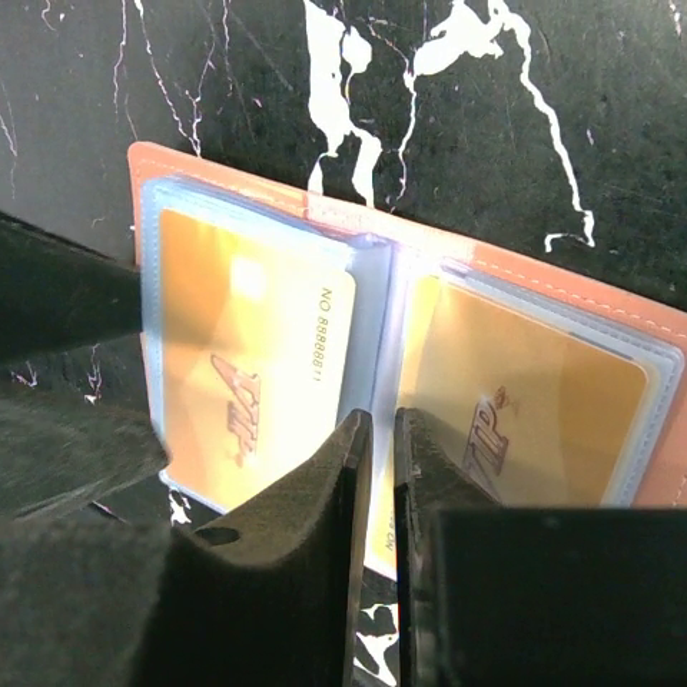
The gold credit card at (258, 307) — left of the gripper or not? (yes/no) yes
Can you confirm the card holder at (578, 387) lies to the right of the end effector? (yes/no) yes
